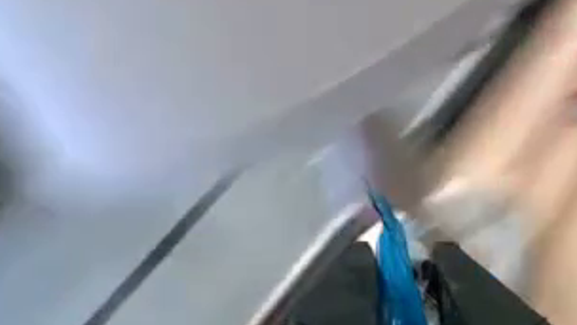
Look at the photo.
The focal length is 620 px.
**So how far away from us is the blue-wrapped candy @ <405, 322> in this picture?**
Approximately 9 cm.

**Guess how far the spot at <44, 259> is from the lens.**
Approximately 238 cm.

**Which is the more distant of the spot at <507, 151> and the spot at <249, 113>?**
The spot at <507, 151>.

